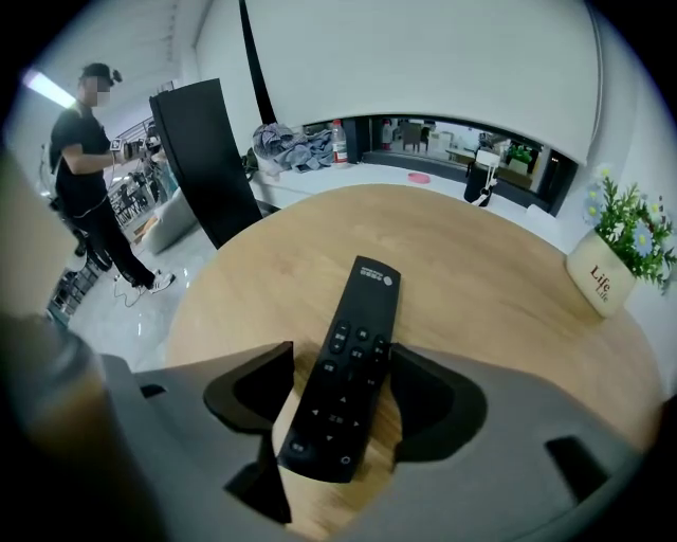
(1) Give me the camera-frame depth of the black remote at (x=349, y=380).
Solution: 3.7 inches
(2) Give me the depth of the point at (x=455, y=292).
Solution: 5.2 inches
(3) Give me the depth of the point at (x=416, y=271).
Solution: 6.1 inches
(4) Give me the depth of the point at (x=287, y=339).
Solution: 4.7 inches
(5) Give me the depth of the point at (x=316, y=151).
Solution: 30.5 inches
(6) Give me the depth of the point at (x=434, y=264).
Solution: 6.3 inches
